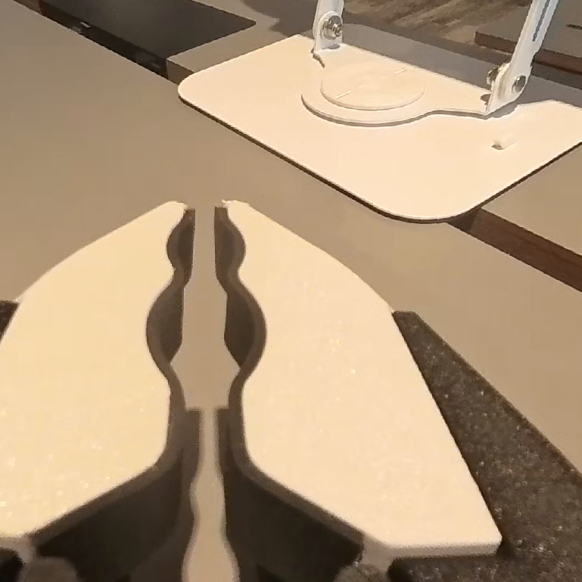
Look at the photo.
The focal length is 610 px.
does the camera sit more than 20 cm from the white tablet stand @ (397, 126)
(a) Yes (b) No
(a) Yes
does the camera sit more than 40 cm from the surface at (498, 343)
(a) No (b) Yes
(a) No
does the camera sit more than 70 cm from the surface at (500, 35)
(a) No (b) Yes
(b) Yes
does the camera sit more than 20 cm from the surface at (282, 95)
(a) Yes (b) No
(a) Yes
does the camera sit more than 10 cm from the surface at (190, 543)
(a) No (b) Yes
(b) Yes
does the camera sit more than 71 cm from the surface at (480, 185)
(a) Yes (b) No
(b) No
